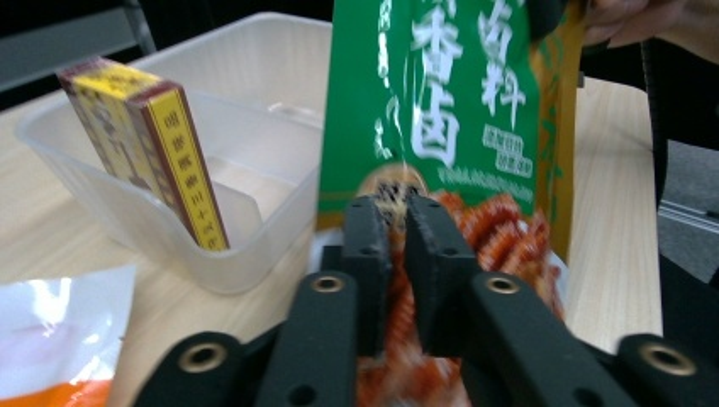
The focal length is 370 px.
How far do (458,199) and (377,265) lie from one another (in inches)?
3.40

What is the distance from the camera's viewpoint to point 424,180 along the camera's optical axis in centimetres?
15.0

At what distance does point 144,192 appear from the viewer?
162mm

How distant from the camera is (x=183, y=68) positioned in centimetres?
28.8

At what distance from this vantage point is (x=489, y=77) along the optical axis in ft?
0.513

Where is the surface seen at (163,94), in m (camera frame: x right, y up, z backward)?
(-0.085, 0.048, -0.159)

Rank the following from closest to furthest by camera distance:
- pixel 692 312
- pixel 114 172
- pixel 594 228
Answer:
pixel 114 172 → pixel 594 228 → pixel 692 312

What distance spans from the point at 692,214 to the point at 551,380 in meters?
1.636

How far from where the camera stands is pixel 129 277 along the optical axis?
20.1cm

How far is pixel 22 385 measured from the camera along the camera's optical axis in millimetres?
170

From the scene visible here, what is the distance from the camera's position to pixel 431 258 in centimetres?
7.8

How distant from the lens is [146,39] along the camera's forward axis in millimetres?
1623

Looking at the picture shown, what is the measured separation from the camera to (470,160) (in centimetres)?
15.7

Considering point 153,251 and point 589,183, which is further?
point 589,183

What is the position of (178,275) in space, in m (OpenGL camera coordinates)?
(-0.117, -0.046, -0.237)

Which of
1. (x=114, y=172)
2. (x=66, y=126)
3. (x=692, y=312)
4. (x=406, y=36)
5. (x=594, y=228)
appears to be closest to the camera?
(x=406, y=36)

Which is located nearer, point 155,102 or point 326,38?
point 155,102

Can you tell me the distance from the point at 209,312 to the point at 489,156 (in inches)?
7.14

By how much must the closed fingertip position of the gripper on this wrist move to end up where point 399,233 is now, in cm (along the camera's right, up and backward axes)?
(0.4, -0.2, -1.2)

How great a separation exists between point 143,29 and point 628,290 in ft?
6.365

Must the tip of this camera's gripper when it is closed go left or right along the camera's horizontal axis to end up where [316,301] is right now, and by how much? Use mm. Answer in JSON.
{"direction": "left", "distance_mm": 17}

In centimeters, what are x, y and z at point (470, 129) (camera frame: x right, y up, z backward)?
(4.7, 3.2, -15.7)

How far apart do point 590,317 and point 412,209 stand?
189 mm

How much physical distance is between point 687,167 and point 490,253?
177.4 cm

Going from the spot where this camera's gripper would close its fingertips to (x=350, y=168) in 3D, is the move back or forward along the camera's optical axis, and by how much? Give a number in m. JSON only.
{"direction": "forward", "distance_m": 0.028}

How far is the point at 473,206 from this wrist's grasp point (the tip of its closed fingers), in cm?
5.7

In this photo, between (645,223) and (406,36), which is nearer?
(406,36)
